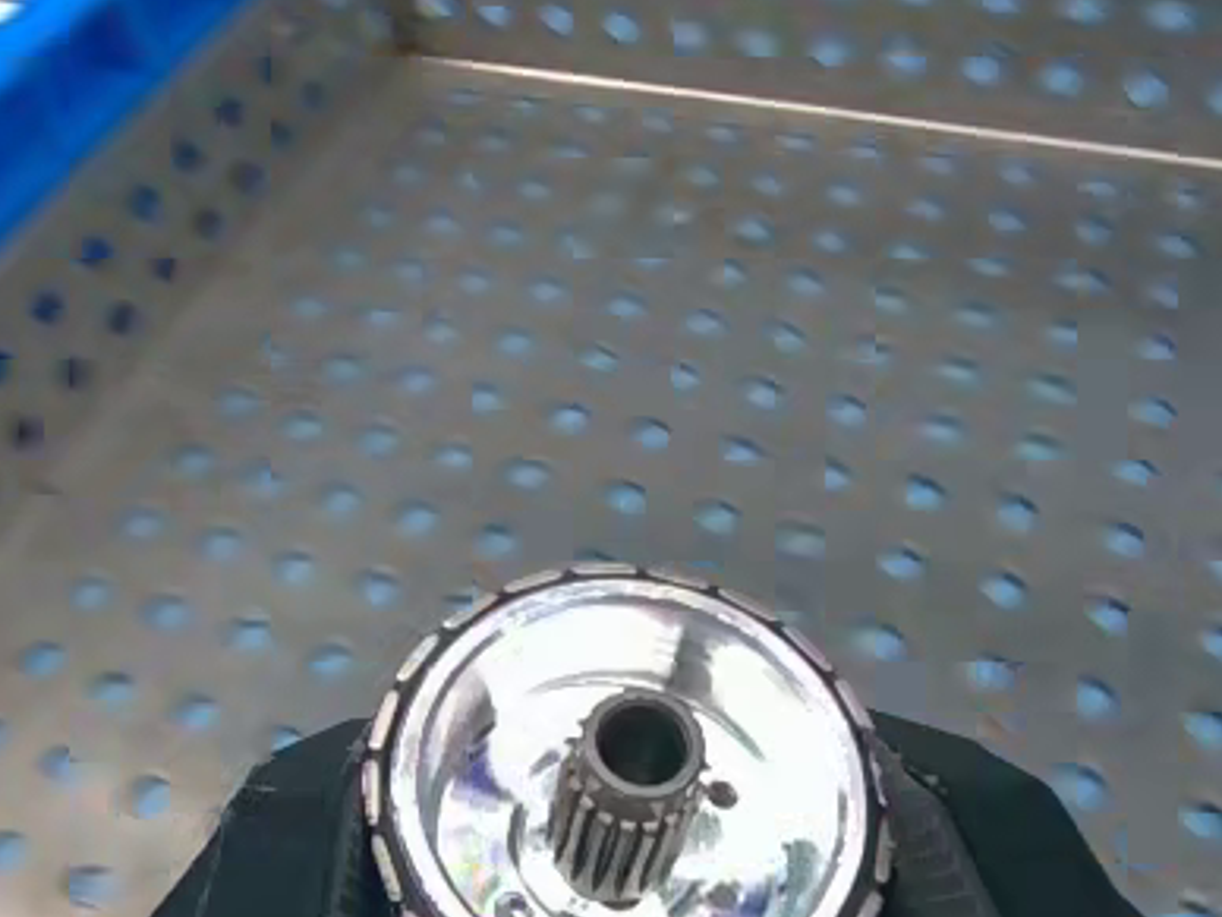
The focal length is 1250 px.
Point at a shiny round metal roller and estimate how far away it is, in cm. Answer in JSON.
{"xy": [631, 846], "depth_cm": 8.2}
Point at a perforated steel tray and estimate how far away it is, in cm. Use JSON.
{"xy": [615, 225], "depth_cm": 26.4}
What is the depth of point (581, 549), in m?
0.213
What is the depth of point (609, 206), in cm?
26.7
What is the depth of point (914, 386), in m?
0.227
